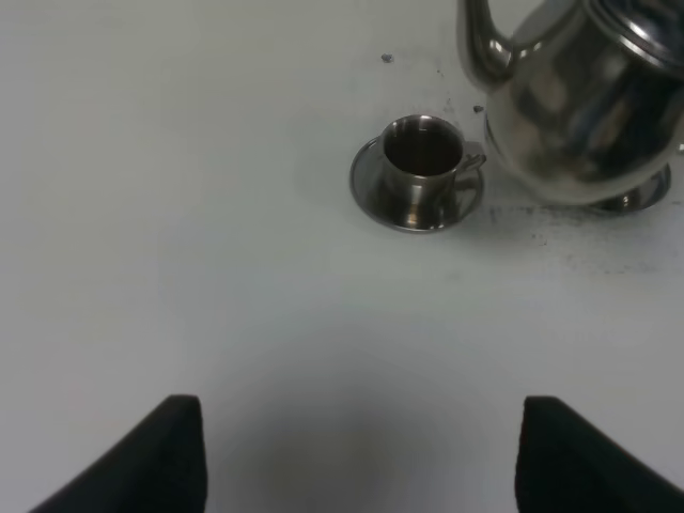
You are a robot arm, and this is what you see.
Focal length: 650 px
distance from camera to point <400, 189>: 0.419 m.
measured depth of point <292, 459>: 0.341 m.
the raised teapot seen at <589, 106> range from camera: 0.277 m.
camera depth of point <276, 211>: 0.434 m.
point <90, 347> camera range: 0.373 m.
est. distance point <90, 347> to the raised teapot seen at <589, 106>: 0.291 m.
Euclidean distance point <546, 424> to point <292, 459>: 0.255 m.
